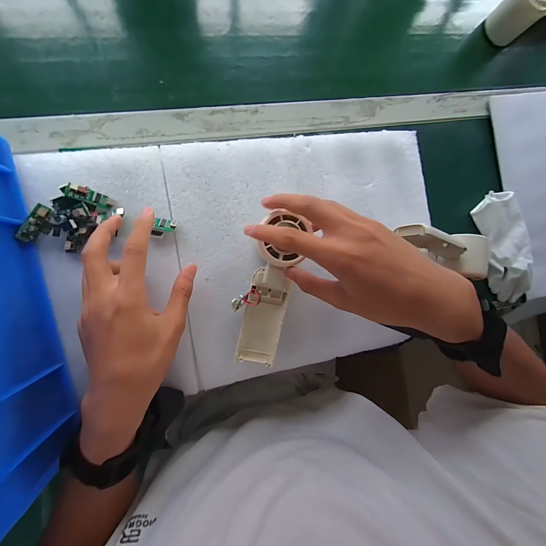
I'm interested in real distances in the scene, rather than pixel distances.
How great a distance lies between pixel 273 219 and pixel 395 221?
18.5 cm

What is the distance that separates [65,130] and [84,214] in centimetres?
12.4

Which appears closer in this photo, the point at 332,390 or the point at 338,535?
the point at 338,535

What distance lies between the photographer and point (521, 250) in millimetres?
361

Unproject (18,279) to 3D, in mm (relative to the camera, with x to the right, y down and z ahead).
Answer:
(-239, 6, 230)

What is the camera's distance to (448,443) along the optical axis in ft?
0.74

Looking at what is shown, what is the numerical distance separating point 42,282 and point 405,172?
44.3cm

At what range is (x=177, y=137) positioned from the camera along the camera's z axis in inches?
11.91

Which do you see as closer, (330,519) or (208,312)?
(330,519)

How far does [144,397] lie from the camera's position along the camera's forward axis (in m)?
0.21

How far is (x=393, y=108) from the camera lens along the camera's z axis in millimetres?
355

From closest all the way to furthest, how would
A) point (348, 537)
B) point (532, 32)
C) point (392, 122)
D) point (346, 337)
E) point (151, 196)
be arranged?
1. point (348, 537)
2. point (151, 196)
3. point (346, 337)
4. point (392, 122)
5. point (532, 32)

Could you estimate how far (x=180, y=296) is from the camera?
9.32 inches

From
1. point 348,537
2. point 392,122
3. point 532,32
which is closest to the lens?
point 348,537

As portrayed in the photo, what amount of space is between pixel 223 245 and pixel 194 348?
0.12 m

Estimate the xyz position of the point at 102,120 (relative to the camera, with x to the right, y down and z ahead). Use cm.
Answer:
(-20.1, -18.0, 28.9)

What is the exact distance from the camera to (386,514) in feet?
0.57

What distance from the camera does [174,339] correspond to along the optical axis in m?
0.22

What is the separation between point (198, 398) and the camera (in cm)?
41.2

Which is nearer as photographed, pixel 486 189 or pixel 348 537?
pixel 348 537

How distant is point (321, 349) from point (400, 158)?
272mm

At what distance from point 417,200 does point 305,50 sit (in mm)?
259

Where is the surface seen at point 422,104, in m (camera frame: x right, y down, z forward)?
(0.221, -0.248, 0.362)
